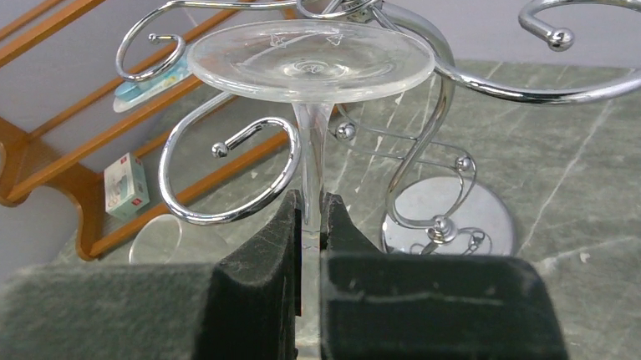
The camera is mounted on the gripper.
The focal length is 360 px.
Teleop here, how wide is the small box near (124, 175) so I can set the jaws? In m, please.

Looks like 0.070 meters.

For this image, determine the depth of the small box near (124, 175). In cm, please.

Somewhere near 61.3 centimeters.

